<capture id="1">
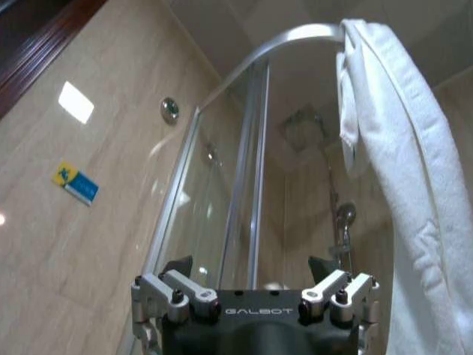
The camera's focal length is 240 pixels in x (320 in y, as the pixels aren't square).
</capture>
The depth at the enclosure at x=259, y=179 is 71.7 cm.
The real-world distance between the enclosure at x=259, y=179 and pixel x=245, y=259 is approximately 19.1 cm.
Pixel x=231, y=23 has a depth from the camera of 134.8 cm.
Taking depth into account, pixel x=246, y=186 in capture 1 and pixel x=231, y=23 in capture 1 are 91.0 cm apart.
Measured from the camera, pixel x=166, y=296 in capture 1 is 12.8 cm away.
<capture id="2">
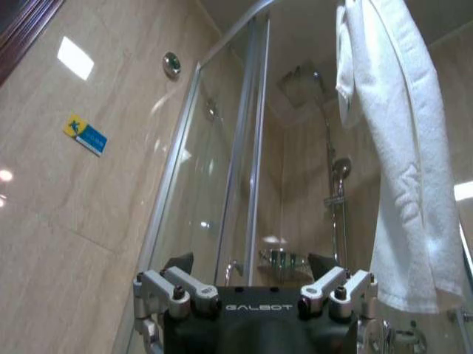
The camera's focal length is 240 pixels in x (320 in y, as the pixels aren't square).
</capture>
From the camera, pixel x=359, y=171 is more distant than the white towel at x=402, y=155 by 88.5 cm.
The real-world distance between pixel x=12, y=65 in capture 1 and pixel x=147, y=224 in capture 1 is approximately 53.7 cm.
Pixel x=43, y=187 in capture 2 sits 68.9 cm from the camera.
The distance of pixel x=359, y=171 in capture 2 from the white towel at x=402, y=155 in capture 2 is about 95.0 cm.
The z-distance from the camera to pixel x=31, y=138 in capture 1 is 72.3 cm.
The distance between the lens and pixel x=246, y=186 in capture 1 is 71.7 cm.
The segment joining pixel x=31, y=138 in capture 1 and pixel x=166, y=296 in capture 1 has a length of 83.4 cm.
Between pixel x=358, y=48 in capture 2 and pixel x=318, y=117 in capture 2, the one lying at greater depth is pixel x=318, y=117 in capture 2.
